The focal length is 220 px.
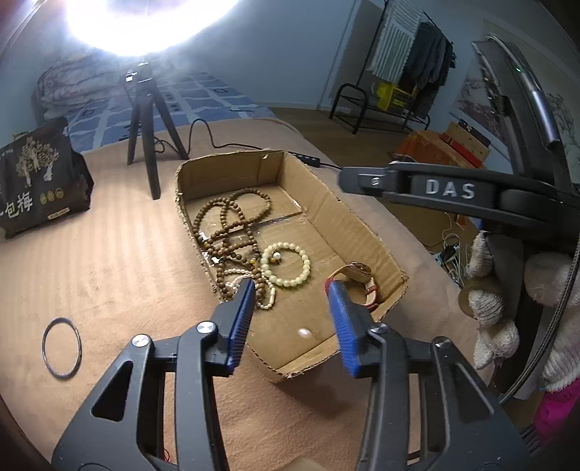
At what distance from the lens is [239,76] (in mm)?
1341

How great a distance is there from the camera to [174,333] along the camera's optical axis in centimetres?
17.3

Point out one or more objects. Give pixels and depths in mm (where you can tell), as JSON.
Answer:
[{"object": "black tripod", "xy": [145, 120], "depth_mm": 236}, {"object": "thin dark ring", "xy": [62, 348]}, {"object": "black snack bag", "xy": [36, 185]}, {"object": "cream bead bracelet", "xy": [306, 263]}, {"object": "red-strapped watch", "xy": [359, 277], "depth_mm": 242}, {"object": "small white pearl", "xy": [303, 332], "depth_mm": 202}]

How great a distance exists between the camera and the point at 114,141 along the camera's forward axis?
383mm

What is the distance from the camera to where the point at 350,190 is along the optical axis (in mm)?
150

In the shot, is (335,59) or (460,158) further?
(335,59)

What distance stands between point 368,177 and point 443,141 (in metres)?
1.79

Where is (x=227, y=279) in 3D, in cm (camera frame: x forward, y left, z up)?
(22.2, 6.5, -5.3)

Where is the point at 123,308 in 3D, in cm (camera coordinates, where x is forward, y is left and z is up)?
(16.9, 17.1, -8.1)

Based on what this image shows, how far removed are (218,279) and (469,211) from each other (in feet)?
0.71

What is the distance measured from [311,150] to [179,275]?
0.41 metres

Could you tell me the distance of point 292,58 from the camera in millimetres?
1415

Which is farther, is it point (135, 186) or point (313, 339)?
point (135, 186)

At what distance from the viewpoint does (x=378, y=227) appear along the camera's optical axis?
0.35m

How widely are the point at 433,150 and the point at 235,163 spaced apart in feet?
4.82

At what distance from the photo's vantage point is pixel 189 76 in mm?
957

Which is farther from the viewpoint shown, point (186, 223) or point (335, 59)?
point (335, 59)

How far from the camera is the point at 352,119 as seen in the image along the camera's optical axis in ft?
6.43
